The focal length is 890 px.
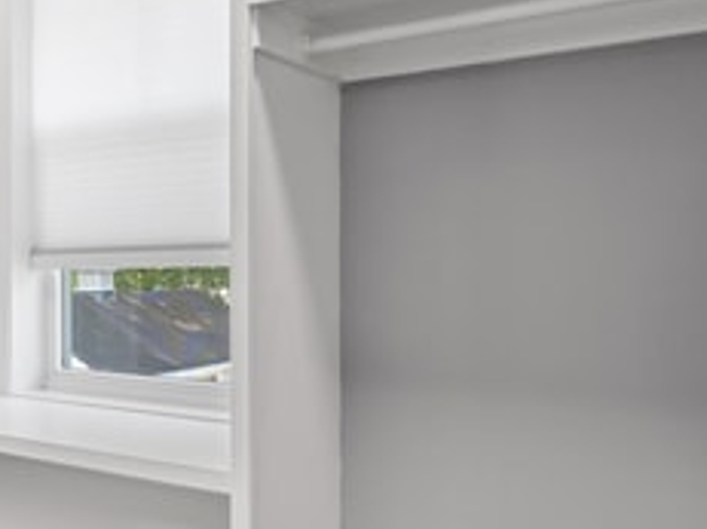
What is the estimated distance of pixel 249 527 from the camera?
1.57m

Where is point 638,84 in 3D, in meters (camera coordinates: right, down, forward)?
(0.47, -0.31, 1.70)

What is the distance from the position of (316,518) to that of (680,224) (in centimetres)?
86

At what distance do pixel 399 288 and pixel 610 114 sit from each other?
19.7 inches

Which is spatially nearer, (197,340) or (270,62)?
(270,62)

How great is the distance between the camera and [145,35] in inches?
88.1

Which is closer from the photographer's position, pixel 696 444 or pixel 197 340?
pixel 696 444

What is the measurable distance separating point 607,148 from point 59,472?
157cm

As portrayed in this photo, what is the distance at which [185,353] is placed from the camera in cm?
226

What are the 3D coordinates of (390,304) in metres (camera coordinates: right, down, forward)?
(0.06, 0.08, 1.88)

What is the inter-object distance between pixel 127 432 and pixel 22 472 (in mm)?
572

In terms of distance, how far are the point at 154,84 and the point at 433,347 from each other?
3.23 feet

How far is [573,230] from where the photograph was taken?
5.72 feet

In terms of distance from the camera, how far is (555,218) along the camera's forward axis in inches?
69.1

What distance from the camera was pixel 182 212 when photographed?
219 cm

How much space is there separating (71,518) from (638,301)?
1307 mm

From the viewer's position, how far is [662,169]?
1.68m

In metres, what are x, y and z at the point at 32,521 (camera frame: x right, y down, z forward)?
(-0.76, 0.61, 2.00)

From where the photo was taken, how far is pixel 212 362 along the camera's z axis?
2.23 m

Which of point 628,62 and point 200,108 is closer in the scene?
point 628,62

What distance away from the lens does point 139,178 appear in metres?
2.25
